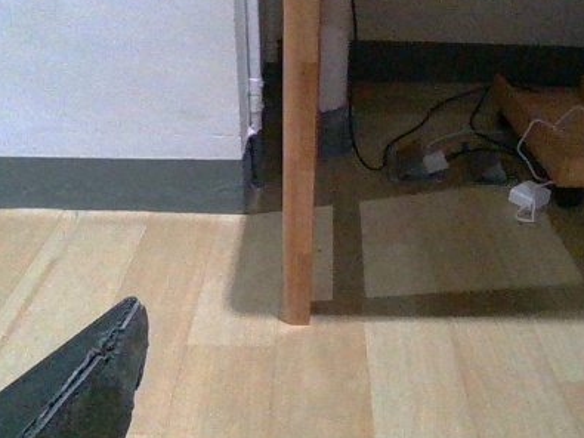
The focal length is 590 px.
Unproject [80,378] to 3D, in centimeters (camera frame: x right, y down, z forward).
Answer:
(-2.8, 2.1, 8.1)

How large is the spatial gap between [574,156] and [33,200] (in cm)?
101.4

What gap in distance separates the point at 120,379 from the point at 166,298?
2.707ft

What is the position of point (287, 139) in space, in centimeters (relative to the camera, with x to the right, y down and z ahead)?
(-0.4, -9.3, 69.2)

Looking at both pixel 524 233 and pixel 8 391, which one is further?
pixel 524 233

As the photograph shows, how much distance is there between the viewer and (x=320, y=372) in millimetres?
777

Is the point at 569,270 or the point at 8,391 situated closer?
the point at 8,391

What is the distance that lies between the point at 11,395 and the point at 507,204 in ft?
3.754

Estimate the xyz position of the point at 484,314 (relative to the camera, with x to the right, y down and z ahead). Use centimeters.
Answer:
(28.7, 14.2, 86.8)

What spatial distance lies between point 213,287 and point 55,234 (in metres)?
0.312

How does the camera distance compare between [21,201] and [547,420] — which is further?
[21,201]

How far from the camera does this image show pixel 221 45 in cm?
94.6

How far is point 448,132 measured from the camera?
138.6cm

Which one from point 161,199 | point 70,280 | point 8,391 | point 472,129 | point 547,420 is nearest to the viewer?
point 8,391

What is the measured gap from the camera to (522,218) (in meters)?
1.086

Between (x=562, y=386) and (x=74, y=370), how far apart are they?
2.590 ft

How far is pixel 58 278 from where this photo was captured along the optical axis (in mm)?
934

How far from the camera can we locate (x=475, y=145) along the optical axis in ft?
4.349

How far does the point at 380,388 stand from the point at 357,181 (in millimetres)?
530

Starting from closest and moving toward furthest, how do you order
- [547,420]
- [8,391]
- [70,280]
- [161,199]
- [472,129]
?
[8,391] < [547,420] < [70,280] < [161,199] < [472,129]

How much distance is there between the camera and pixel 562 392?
2.414ft

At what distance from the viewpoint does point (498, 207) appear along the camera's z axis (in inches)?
43.90

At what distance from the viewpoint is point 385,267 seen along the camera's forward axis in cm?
96.4
